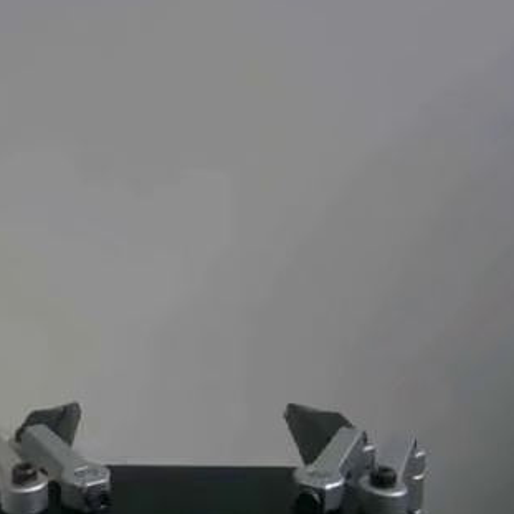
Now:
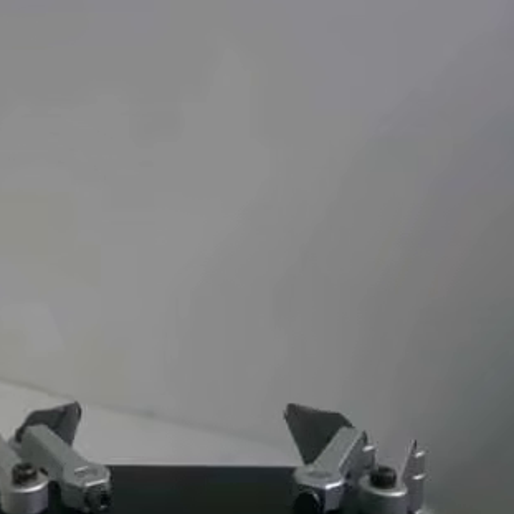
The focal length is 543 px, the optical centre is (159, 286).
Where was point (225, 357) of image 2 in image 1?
[201, 392]
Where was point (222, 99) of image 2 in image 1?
[197, 119]
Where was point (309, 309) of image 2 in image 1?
[291, 341]
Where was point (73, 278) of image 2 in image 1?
[40, 306]
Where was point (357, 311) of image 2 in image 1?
[342, 343]
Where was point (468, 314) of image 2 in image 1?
[461, 347]
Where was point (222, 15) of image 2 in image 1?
[197, 32]
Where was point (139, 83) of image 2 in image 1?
[111, 101]
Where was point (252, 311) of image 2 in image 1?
[229, 342]
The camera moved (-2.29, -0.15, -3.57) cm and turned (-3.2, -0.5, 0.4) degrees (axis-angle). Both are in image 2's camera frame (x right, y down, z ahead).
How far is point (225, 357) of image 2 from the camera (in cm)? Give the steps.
Same point in image 1: (201, 392)
Lens distortion: small
Without the rotation = (201, 392) rotated by (3.2, 0.5, -0.4) degrees = (206, 361)
Shift in x = 206 - 225 = -19 px
Pixels from centre = 206 - 159 = 47 px
Depth = (focal length * move right - pixels from centre * move ahead) / shift = (543 * (-2.29) - 47 * (-3.57)) / (-19) = (-1243.47 - (-167.79)) / (-19) = -1075.68 / (-19) = 56.6 cm
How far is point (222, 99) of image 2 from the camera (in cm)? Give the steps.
Same point in image 1: (197, 119)
Lens distortion: small
Without the rotation = (197, 119) rotated by (3.2, 0.5, -0.4) degrees = (201, 85)
Shift in x = 201 - 222 = -21 px
Pixels from centre = 201 - 159 = 42 px
Depth = (focal length * move right - pixels from centre * move ahead) / shift = (543 * (-2.29) - 42 * (-3.57)) / (-21) = (-1243.47 - (-149.94)) / (-21) = -1093.53 / (-21) = 52.1 cm
